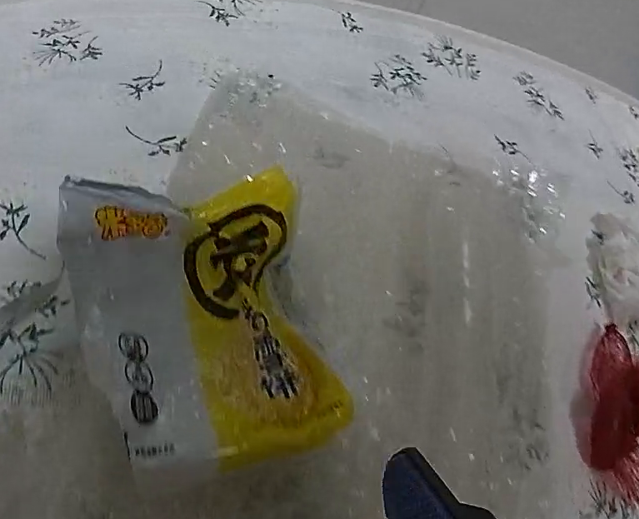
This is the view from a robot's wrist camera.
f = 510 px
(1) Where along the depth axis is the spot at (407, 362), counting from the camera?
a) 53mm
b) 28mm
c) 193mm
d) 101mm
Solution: c
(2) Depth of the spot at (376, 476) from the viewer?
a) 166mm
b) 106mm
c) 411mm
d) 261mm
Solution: a
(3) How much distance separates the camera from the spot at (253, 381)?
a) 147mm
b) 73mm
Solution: a
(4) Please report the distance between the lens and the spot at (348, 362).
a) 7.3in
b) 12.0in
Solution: a
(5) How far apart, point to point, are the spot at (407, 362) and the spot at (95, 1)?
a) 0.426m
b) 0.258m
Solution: b
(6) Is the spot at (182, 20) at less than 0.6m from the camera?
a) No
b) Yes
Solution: b
